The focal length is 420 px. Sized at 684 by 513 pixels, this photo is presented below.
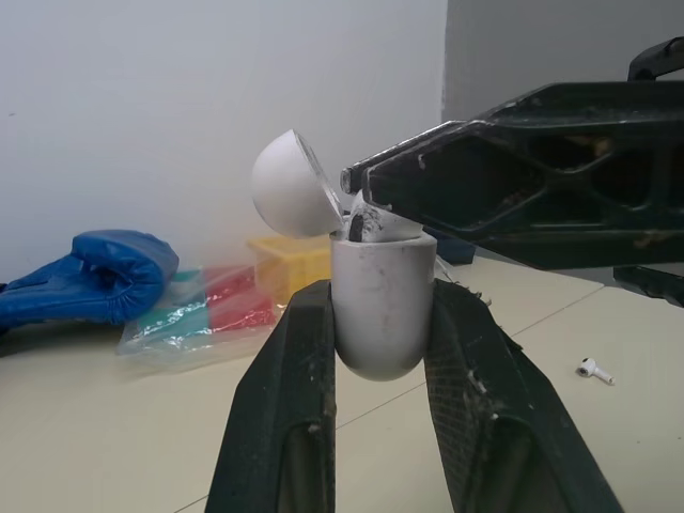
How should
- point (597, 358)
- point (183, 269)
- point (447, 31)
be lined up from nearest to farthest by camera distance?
point (597, 358) < point (183, 269) < point (447, 31)

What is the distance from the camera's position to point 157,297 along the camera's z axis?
1.448 feet

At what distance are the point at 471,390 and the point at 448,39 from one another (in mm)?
937

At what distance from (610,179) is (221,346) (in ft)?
1.33

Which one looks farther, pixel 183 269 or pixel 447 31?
pixel 447 31

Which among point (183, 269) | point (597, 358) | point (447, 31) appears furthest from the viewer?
point (447, 31)

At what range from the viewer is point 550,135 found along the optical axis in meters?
0.06

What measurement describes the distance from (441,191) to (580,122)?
0.02 metres

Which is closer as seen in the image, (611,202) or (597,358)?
(611,202)

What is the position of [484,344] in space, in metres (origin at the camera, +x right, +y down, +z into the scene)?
(0.023, 0.014, 0.067)

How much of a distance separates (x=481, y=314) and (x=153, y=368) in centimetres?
39.1

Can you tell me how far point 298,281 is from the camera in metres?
0.52

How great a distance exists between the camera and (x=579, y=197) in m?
0.06

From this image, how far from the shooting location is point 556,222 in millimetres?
64

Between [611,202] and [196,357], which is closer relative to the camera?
[611,202]

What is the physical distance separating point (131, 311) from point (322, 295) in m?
0.40

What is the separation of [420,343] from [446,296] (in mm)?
10

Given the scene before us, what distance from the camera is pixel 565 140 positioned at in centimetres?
6.0

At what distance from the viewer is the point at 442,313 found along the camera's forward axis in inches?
3.05

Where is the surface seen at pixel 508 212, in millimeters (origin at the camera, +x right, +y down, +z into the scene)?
(26, -7, 65)

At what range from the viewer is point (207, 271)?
0.60 m

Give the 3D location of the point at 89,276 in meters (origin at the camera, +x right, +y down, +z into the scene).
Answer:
(-0.280, 0.021, 0.457)

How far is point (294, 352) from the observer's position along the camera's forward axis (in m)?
0.07
